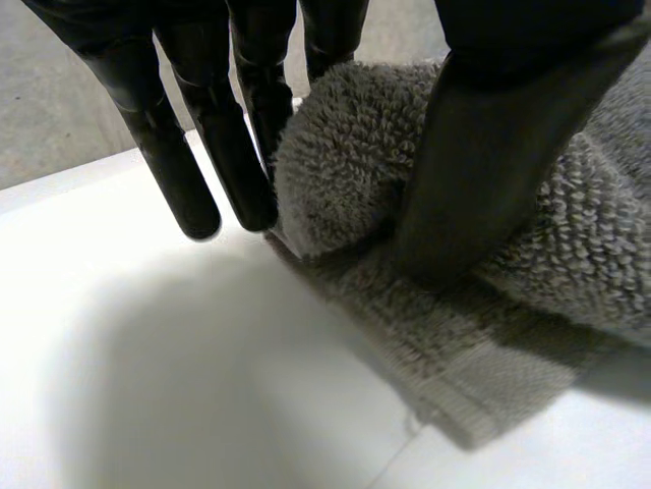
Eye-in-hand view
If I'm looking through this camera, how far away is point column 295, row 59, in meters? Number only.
0.665
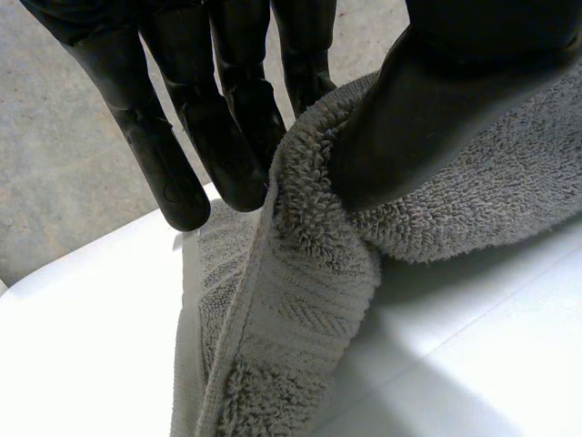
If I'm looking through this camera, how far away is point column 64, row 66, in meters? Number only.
0.518
